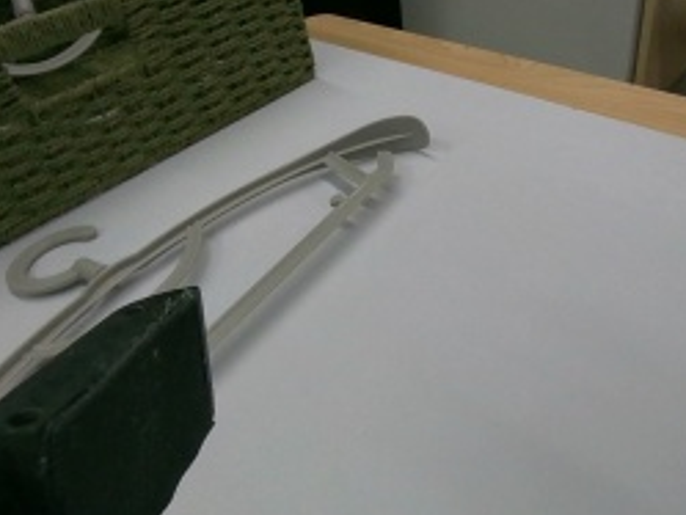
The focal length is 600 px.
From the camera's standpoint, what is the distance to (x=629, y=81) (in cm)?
142.7

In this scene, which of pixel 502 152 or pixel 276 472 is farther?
pixel 502 152

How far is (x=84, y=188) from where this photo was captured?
0.448m

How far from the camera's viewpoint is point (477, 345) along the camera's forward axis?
0.289 meters

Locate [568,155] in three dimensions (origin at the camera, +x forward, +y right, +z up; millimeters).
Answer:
(395, 155, 70)

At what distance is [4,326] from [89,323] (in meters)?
0.053

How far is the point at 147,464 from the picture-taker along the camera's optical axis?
79 millimetres

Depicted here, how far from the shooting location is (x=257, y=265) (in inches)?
14.51

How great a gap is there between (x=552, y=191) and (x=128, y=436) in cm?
34.1

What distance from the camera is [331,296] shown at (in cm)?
33.6

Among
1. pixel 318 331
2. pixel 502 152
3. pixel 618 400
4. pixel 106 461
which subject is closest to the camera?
pixel 106 461

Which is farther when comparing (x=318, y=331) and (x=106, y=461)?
(x=318, y=331)

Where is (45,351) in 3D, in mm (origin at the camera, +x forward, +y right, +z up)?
(334, -153, -49)

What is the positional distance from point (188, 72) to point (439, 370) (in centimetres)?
31.3

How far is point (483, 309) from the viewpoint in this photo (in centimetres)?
30.6

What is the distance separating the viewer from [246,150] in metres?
0.475

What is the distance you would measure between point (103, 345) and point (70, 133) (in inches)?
15.58

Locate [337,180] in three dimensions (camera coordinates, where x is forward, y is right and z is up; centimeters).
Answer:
(42.3, -0.2, 5.3)

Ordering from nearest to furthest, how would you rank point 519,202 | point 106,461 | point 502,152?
point 106,461
point 519,202
point 502,152

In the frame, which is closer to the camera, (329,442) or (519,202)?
(329,442)

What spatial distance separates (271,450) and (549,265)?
0.573 feet

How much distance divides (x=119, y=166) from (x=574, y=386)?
13.96 inches

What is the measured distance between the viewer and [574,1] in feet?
4.614
